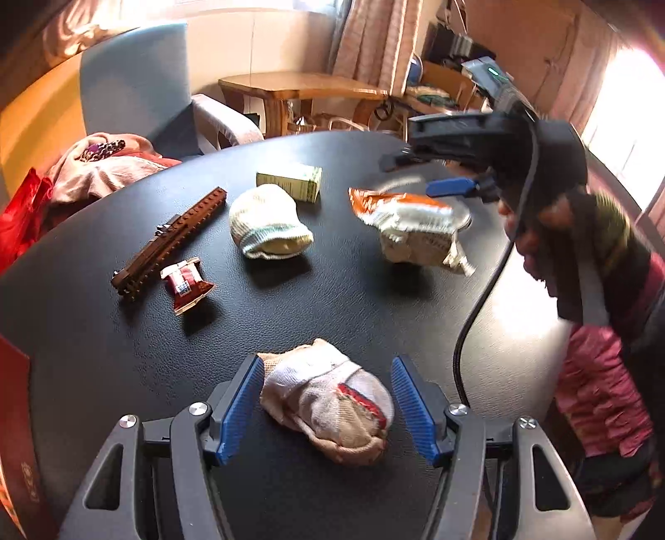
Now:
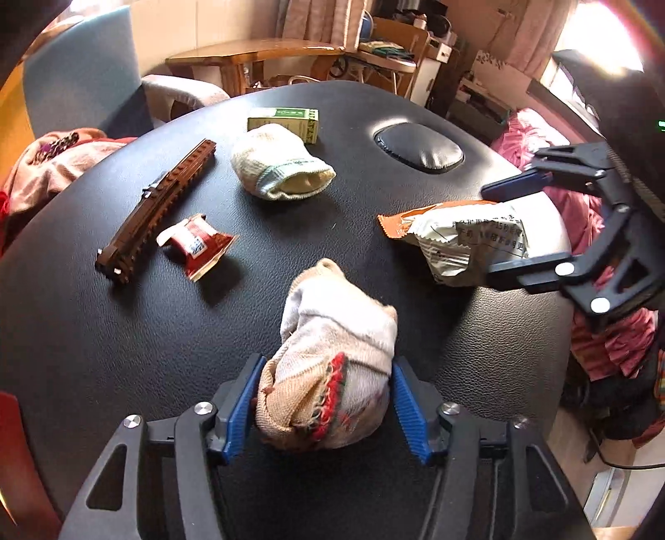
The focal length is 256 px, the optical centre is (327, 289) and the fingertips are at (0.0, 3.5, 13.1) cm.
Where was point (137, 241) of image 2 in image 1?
[146, 270]
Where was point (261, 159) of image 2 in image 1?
[248, 221]
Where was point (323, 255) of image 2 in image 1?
[283, 313]
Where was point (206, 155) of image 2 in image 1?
[216, 203]
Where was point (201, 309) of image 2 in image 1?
[179, 336]
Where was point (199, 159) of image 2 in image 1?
[209, 206]
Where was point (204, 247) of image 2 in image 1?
[189, 290]
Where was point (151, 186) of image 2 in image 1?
[164, 225]
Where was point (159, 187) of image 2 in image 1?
[170, 228]
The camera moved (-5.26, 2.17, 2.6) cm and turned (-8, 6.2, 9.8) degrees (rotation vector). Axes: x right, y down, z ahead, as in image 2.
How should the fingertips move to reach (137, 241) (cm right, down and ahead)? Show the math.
In image 1: (146, 270)
Lens distortion: too large to triangulate
Estimated depth: about 14.3 cm
Right of the camera: about -13.5 cm
Down from the camera: about -3.4 cm
Offset = (right, down, depth) - fingertips = (-13.5, -3.4, 14.3) - (0.0, 3.5, 13.1) = (-13.5, -6.9, 1.2) cm
Between the fingers? no
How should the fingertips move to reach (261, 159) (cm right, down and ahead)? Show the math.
In image 1: (248, 221)
Lens distortion: large, but it mostly cancels out here
Without the rotation = (248, 221) rotated by (8, -6.2, -9.8) degrees = (197, 196)
Parallax in x = 197 - 261 = -64 px
Pixels from centre = 197 - 327 = -130 px
Depth = (focal length * move right - pixels from centre * move ahead) / parallax = (256 * (-5.26) - (-130) * 2.6) / (-64) = (-1346.56 - (-338)) / (-64) = -1008.56 / (-64) = 15.8 cm
Right of the camera: about -4.6 cm
Down from the camera: about -9.1 cm
Offset = (right, down, depth) - fingertips = (-4.6, -9.1, 15.8) - (0.0, 3.5, 13.1) = (-4.6, -12.6, 2.7) cm
Between the fingers? no
